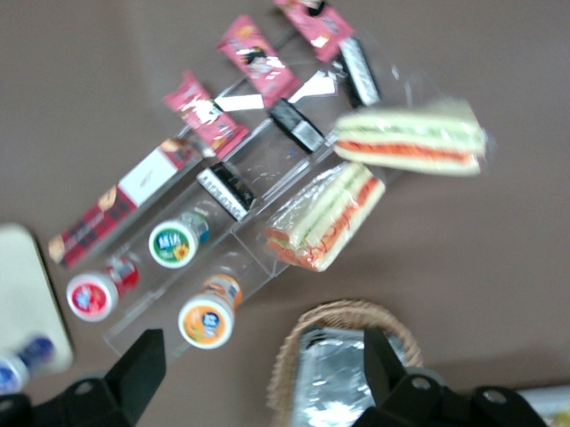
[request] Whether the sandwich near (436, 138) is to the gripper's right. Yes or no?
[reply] Yes
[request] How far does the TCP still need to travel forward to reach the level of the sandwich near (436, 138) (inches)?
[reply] 6.7 inches or so.
